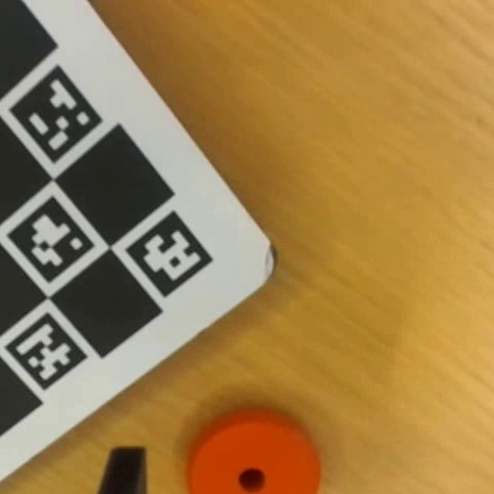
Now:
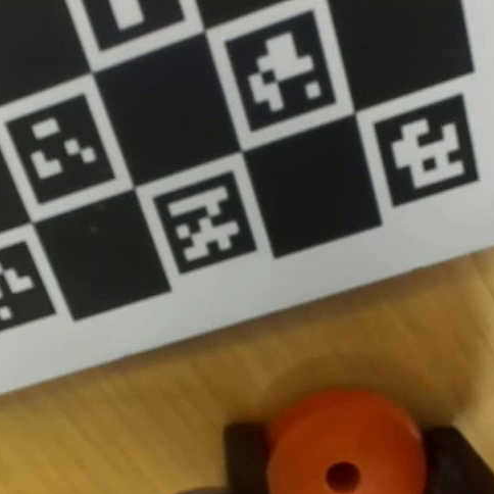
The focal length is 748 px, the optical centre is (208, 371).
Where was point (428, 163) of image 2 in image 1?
[174, 261]
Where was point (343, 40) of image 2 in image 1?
[80, 207]
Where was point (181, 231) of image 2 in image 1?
[32, 362]
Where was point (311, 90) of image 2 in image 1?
[75, 244]
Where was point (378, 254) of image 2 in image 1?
[170, 332]
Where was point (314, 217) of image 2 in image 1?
[116, 323]
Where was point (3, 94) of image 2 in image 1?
out of view
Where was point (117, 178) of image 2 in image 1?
out of view
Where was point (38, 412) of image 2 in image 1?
out of view
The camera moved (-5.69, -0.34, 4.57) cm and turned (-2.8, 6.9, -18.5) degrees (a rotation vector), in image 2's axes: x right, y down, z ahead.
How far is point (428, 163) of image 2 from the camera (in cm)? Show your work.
Match in image 1: (174, 261)
Lens distortion: small
With the camera's turn undone = (174, 261) rotated by (2.8, -6.9, 18.5) degrees = (127, 203)
Disparity in x = 127 - 428 = -301 px
Pixels from centre = 127 - 208 = -81 px
Depth = (focal length * move right - pixels from centre * move ahead) / disparity = (748 * (-5.69) - (-81) * 4.57) / (-301) = (-4256.12 - (-370.17)) / (-301) = -3885.95 / (-301) = 12.9 cm
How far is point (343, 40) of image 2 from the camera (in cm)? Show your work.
Match in image 1: (80, 207)
Lens distortion: small
With the camera's turn undone = (80, 207) rotated by (2.8, -6.9, 18.5) degrees = (52, 116)
Disparity in x = 52 - 343 = -291 px
Pixels from centre = 52 - 208 = -156 px
Depth = (focal length * move right - pixels from centre * move ahead) / disparity = (748 * (-5.69) - (-156) * 4.57) / (-291) = (-4256.12 - (-712.92)) / (-291) = -3543.2 / (-291) = 12.2 cm
